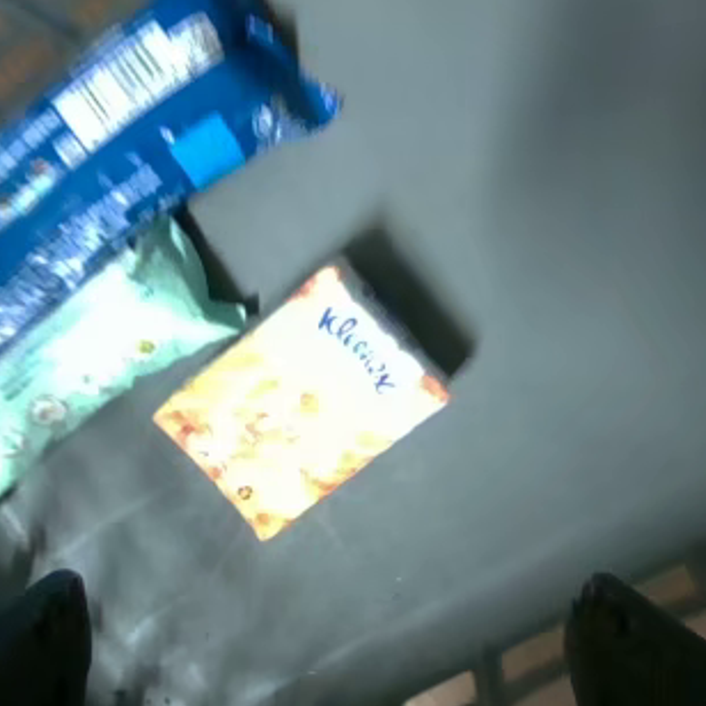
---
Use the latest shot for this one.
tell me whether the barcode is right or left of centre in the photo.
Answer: Left
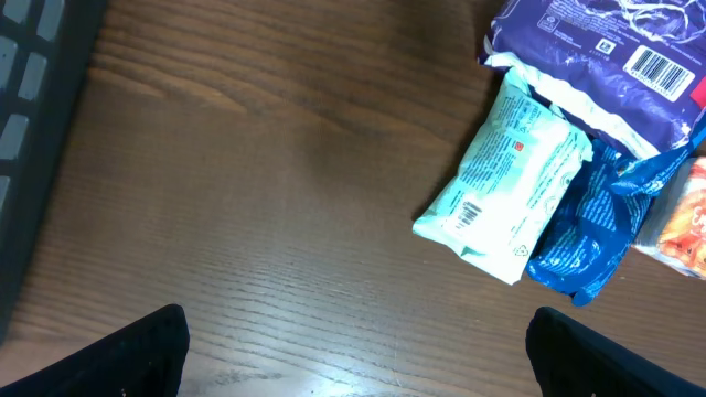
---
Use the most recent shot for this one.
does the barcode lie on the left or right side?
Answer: Right
